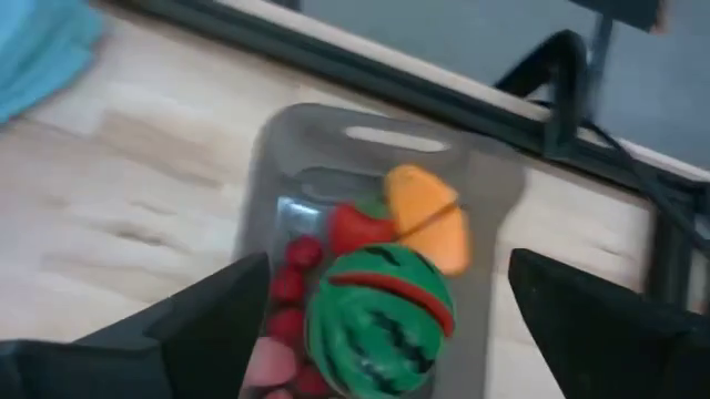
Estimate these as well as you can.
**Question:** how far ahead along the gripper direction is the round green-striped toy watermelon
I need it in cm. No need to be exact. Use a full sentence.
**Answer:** In the gripper's forward direction, the gap from the tips to the round green-striped toy watermelon measures 3 cm.

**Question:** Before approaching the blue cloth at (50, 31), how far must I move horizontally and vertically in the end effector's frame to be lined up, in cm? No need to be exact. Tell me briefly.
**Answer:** Move 20 cm left and 8 cm up.

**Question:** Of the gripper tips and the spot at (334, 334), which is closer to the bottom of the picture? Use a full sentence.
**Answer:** The spot at (334, 334) is closer to the bottom edge than the gripper tips.

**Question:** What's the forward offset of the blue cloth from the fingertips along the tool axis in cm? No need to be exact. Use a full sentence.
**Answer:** Counting only the direction the gripper points, the blue cloth is ahead of the jaw tips by 15 cm.

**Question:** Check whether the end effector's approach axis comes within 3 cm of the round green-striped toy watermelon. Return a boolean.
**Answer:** false

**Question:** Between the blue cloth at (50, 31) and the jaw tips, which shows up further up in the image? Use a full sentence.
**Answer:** The blue cloth at (50, 31) is further up in the image.

